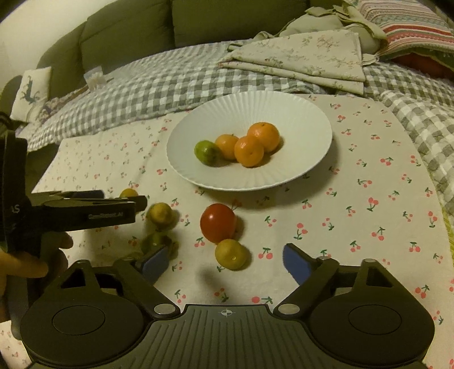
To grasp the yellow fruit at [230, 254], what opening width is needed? Approximately 1.1 inches.
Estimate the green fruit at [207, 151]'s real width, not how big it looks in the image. Looks like 1.3 inches.
